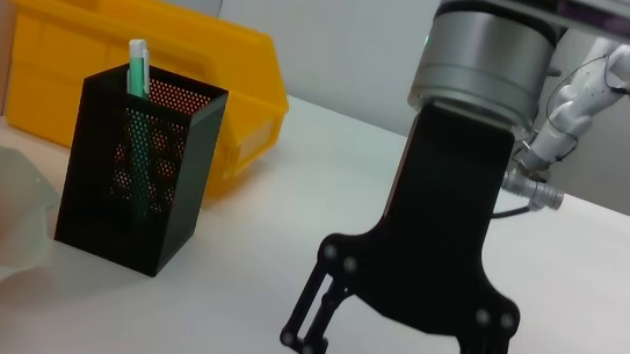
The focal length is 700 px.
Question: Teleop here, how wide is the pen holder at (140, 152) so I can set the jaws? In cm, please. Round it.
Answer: Approx. 9 cm

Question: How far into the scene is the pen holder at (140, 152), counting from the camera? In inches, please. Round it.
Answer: Approx. 17 in

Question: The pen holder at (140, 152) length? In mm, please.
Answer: Approx. 131 mm

